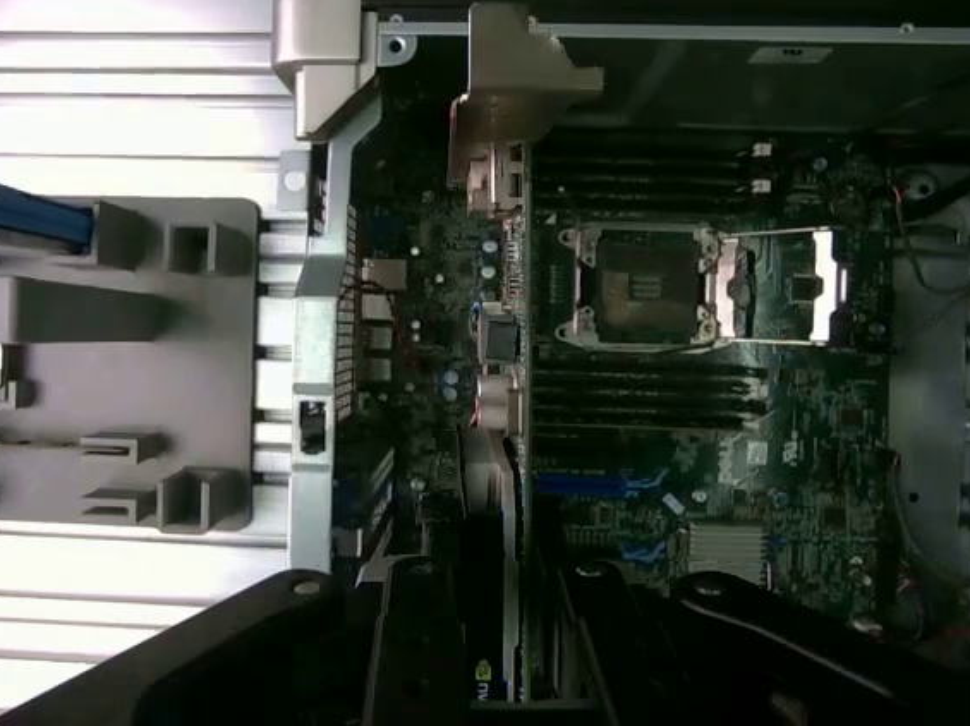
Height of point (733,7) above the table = 16 cm
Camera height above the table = 42 cm
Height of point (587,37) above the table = 16 cm
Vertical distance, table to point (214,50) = 0 cm
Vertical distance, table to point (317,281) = 16 cm
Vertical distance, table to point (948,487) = 0 cm
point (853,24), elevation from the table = 16 cm
